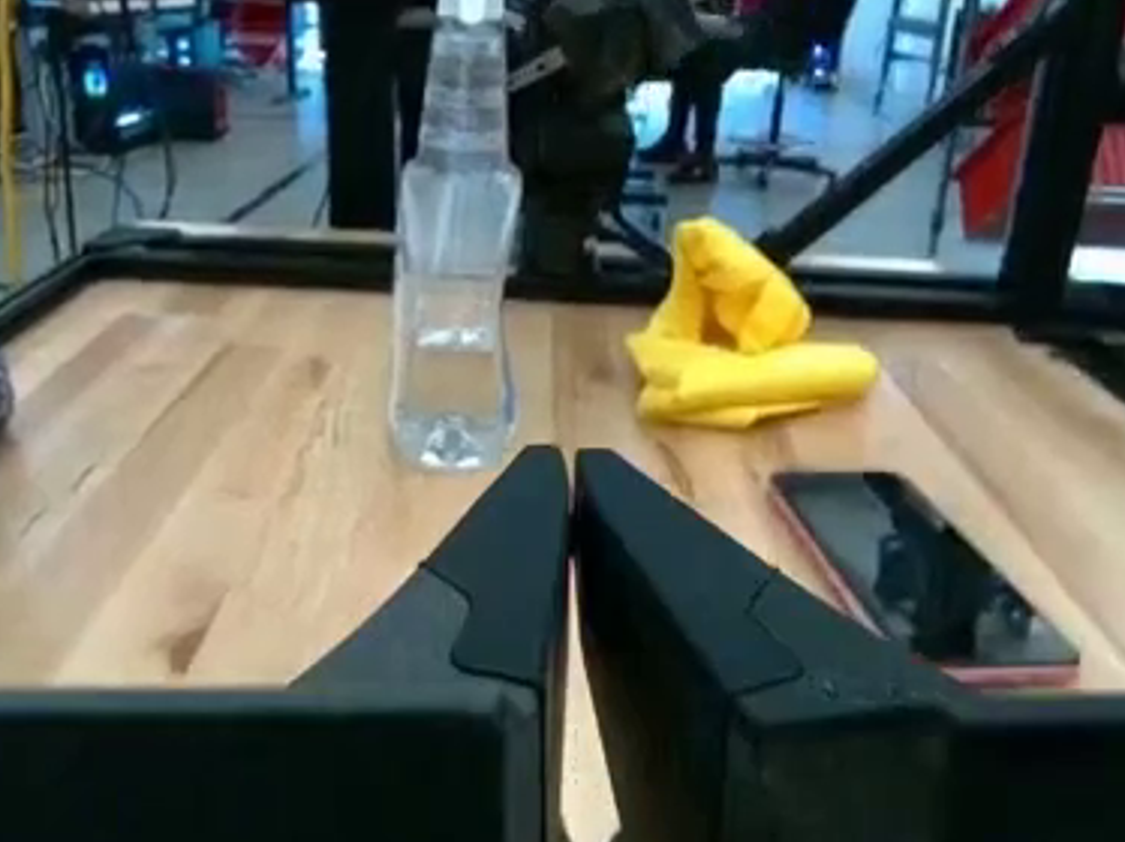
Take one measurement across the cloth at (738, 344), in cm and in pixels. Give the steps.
Real size ~ 11.1 cm
Edges: (666, 422), (793, 286)
Apparent size = sqrt((793 - 666)**2 + (422 - 286)**2) = 186 px
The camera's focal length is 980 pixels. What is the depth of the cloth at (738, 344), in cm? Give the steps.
Distance from the camera = focal length * real size / apparent size = 980 * 11.1 / 186 = 58.5 cm
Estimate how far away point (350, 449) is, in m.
0.523
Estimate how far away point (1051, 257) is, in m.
0.725
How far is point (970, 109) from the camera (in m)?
0.700
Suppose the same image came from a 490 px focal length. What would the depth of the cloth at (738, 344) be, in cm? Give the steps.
Distance from the camera = focal length * real size / apparent size = 490 * 11.1 / 186 = 29.2 cm
